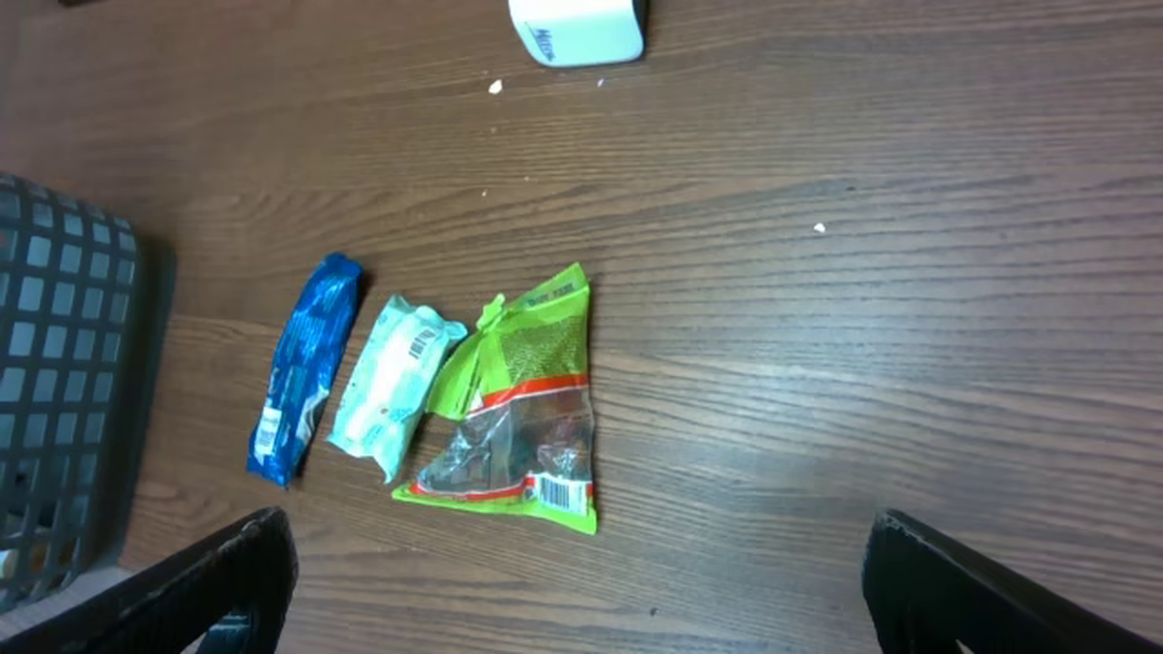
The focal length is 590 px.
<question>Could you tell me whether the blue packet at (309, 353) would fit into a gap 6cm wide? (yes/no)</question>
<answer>yes</answer>
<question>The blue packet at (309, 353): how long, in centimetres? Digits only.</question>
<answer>19.0</answer>
